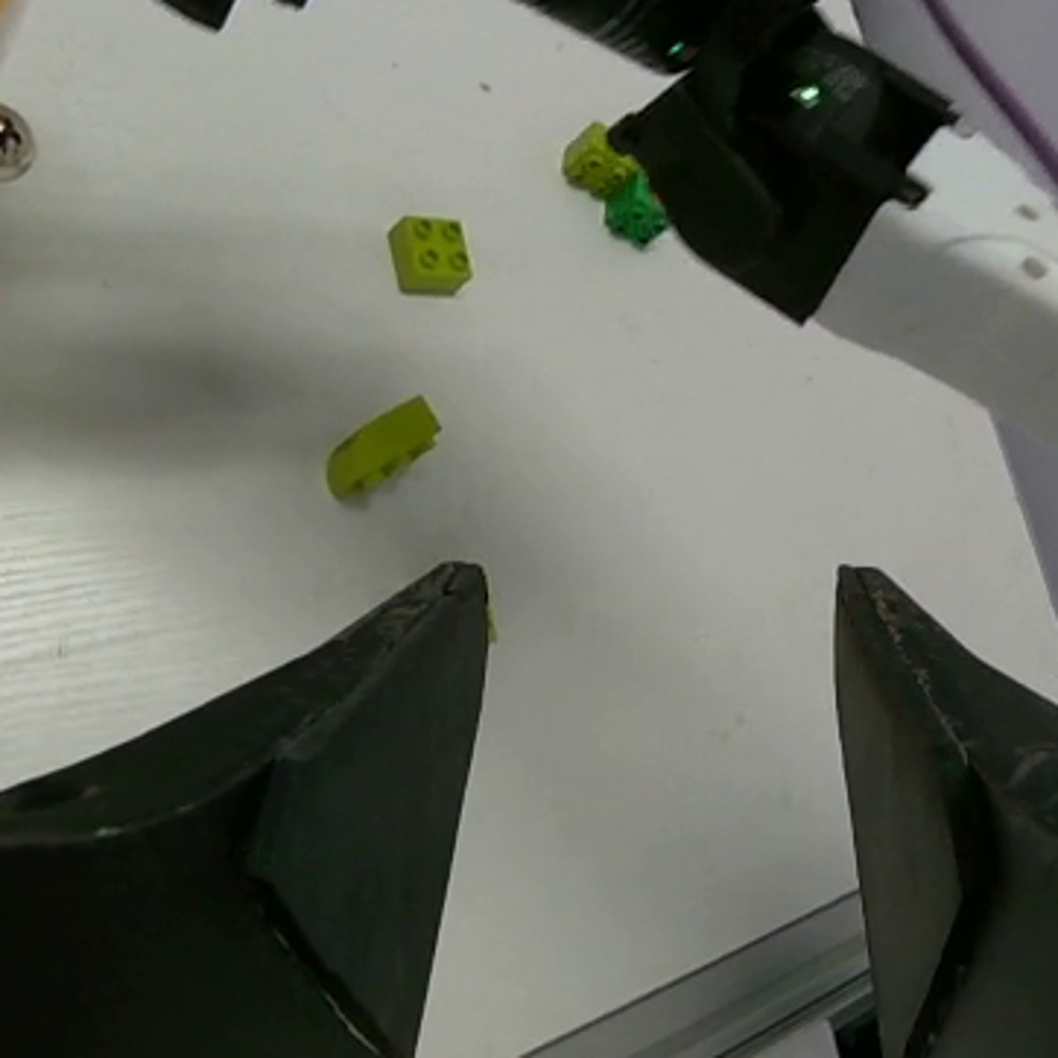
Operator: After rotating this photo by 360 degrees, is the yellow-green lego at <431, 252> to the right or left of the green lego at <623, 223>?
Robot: Left
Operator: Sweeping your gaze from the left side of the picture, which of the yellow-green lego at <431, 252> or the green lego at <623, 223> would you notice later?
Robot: The green lego
